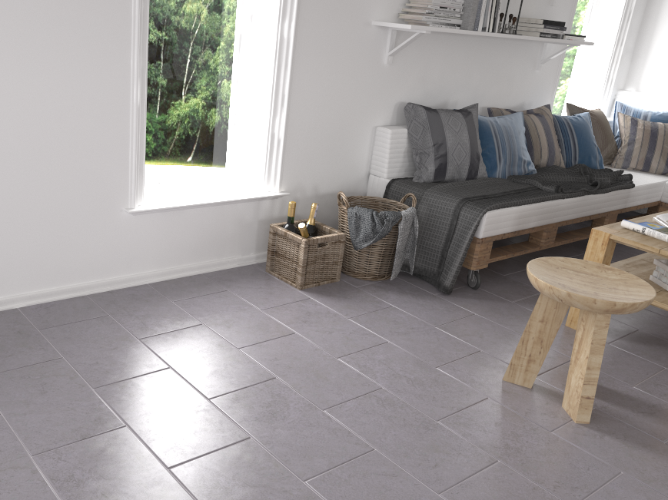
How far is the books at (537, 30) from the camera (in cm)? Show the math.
Edges: (517, 30), (563, 33)
True size ≈ 29.5 cm
Size in pixels = √((563 - 517)² + (33 - 30)²) = 46 px
Focal length ≈ 680 px
Depth = focal length · true size / size in pixels = 680 · 29.5 / 46 = 436.1 cm
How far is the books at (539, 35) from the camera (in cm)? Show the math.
Edges: (516, 34), (564, 35)
True size ≈ 30.3 cm
Size in pixels = √((564 - 516)² + (35 - 34)²) = 48 px
Depth = focal length · true size / size in pixels = 680 · 30.3 / 48 = 429.2 cm
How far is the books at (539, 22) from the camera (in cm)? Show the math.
Edges: (519, 19), (565, 24)
True size ≈ 29.1 cm
Size in pixels = √((565 - 519)² + (24 - 19)²) = 46 px
Depth = focal length · true size / size in pixels = 680 · 29.1 / 46 = 430.2 cm
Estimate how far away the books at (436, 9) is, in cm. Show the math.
Edges: (403, 8), (462, 11)
True size ≈ 31.8 cm
Size in pixels = √((462 - 403)² + (11 - 8)²) = 59 px
Depth = focal length · true size / size in pixels = 680 · 31.8 / 59 = 366.5 cm
